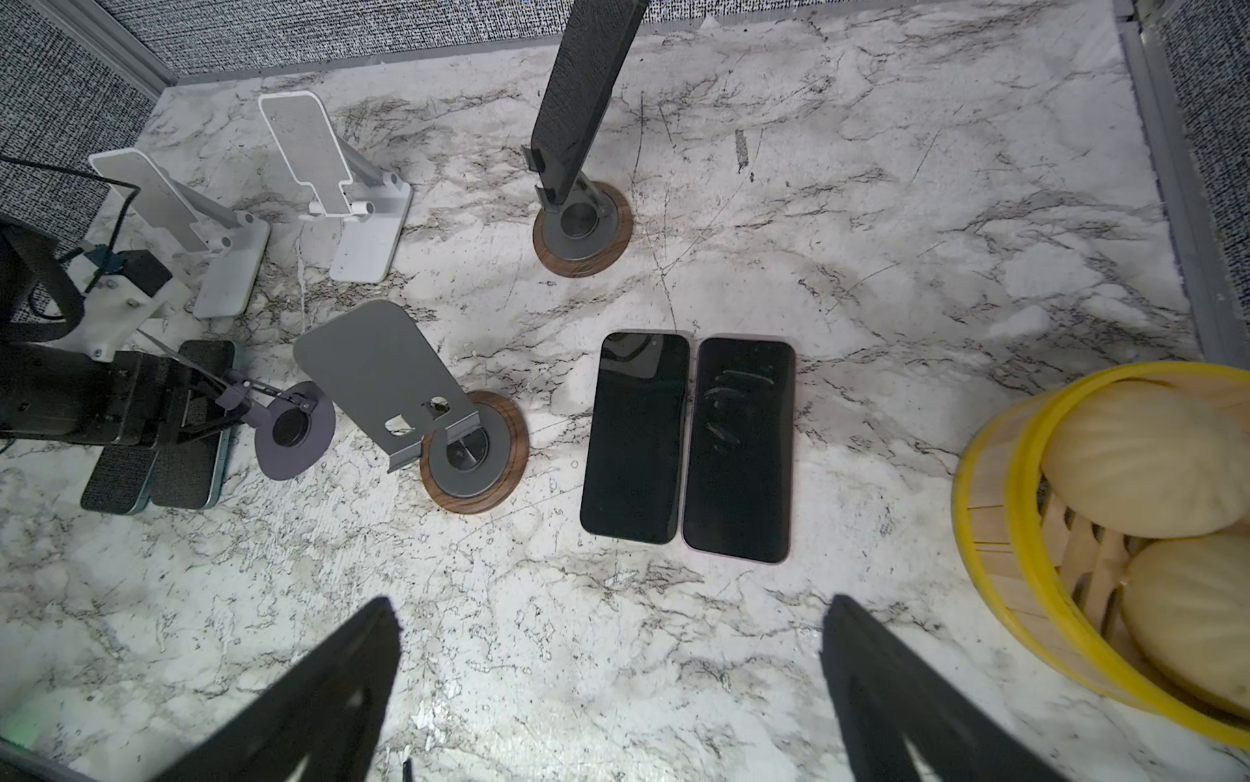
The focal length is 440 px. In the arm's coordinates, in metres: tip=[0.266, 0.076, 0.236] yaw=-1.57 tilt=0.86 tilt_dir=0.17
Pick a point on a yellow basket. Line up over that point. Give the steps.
Yellow basket: pixel (1043, 563)
Going straight down, the gripper lands at: (672, 586)
Error right in the image: about 0.186 m
Error up in the image: about 0.015 m
Image right, in the arm's axes = (cos(yaw), sin(yaw)) = (cos(-1.57), sin(-1.57)) = (0.001, -1.000)
Image up, in the arm's axes = (-sin(yaw), cos(yaw)) = (1.000, 0.001)
Move = error right * image right + error up * image up = 0.186 * (0.001, -1.000) + 0.015 * (1.000, 0.001) = (0.015, -0.186) m
Goal = tip + move = (0.266, 0.076) + (0.015, -0.186) = (0.281, -0.110) m
Length of the move = sqrt(0.015^2 + (-0.186)^2) = 0.187 m
Lined up before moving (within 0.02 m)? 0.187 >= 0.02, so no
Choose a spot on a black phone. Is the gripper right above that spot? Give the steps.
Black phone: pixel (631, 484)
Going straight down, the gripper lands at: (672, 586)
Error right in the image: about -0.027 m
Error up in the image: about 0.064 m
Image right, in the arm's axes = (cos(yaw), sin(yaw)) = (cos(-1.57), sin(-1.57)) = (0.001, -1.000)
Image up, in the arm's axes = (-sin(yaw), cos(yaw)) = (1.000, 0.001)
Move = error right * image right + error up * image up = -0.027 * (0.001, -1.000) + 0.064 * (1.000, 0.001) = (0.064, 0.027) m
Goal = tip + move = (0.266, 0.076) + (0.064, 0.027) = (0.330, 0.103) m
Length of the move = sqrt(0.064^2 + 0.027^2) = 0.069 m
Lined up (within 0.02 m)? 0.069 >= 0.02, so no
